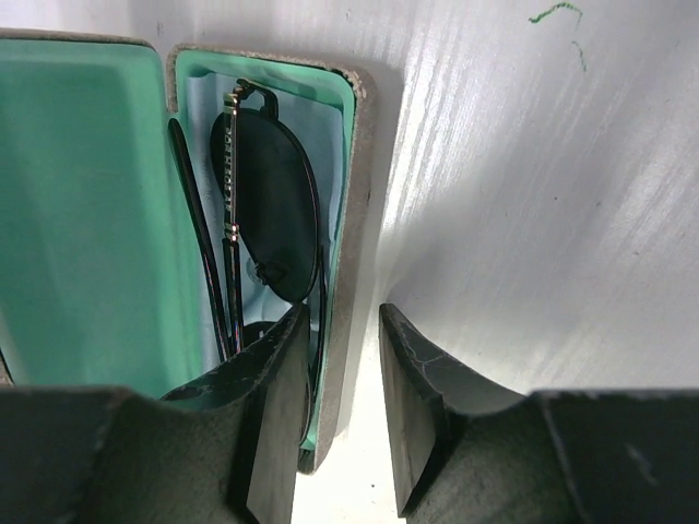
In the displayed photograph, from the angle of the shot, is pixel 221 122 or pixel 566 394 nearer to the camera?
pixel 566 394

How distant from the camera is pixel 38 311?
11.7 centimetres

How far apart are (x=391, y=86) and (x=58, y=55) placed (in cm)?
8.4

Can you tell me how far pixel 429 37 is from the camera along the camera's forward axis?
10.9 centimetres

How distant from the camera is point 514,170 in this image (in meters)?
0.113

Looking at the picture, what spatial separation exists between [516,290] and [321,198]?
6.5 cm

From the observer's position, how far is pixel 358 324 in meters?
0.157

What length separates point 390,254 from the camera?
0.459ft

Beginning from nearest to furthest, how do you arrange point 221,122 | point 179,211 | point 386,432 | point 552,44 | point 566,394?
point 566,394, point 552,44, point 221,122, point 179,211, point 386,432

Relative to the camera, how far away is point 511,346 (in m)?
0.134

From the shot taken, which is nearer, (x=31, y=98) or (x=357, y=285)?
(x=31, y=98)

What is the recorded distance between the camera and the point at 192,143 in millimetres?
139

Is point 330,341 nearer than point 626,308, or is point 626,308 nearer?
point 626,308

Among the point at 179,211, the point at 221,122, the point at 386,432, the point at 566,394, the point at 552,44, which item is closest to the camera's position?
the point at 566,394

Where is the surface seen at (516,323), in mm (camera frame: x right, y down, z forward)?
(51, 18, 130)

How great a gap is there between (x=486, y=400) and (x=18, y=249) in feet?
0.381

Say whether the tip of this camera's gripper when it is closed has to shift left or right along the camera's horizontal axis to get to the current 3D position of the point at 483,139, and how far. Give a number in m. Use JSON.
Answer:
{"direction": "right", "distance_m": 0.038}

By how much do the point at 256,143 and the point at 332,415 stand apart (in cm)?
11.1

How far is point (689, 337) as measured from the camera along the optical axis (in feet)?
0.363

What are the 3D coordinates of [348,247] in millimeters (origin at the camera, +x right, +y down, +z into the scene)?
(0, -5, 135)

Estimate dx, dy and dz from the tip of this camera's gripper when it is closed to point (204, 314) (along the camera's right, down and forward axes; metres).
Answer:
(-0.059, 0.005, 0.029)

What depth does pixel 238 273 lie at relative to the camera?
0.145 meters

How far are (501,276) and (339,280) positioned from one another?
0.050m

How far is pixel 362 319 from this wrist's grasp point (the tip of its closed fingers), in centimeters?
1.0

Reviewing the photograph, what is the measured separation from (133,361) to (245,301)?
0.154 feet

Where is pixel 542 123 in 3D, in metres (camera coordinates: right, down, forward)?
(0.048, -0.035, 0.106)

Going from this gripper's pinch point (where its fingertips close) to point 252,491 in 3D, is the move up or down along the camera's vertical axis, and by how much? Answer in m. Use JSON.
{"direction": "down", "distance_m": 0.019}
